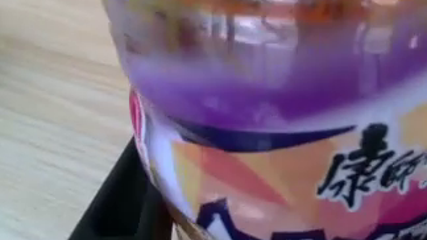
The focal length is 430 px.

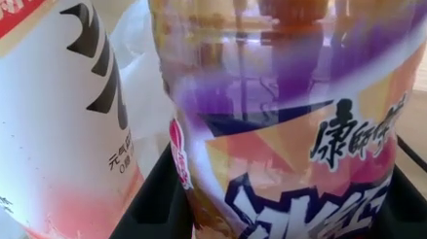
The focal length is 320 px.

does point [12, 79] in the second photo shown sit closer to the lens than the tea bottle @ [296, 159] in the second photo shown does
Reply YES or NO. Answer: NO
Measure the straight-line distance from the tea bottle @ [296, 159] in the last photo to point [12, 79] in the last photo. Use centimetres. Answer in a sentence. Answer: The distance is about 9.0 centimetres.
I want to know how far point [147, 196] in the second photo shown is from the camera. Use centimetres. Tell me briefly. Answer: Around 9.2 centimetres.
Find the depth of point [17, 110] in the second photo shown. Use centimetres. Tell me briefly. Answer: Maybe 10.9 centimetres.
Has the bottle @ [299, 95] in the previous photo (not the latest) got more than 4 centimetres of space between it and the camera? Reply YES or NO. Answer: YES
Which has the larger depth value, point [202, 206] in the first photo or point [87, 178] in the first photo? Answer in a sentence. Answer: Point [87, 178] in the first photo is further.
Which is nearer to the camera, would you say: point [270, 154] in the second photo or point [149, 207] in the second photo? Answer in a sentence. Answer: I'd say point [270, 154] in the second photo.
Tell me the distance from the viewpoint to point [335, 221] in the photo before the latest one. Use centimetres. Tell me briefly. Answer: 6.8 centimetres from the camera.
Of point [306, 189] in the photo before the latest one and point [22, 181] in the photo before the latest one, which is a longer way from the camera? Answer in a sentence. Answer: Point [22, 181] in the photo before the latest one is the farther one.
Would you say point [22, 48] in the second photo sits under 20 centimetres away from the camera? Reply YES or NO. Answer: YES
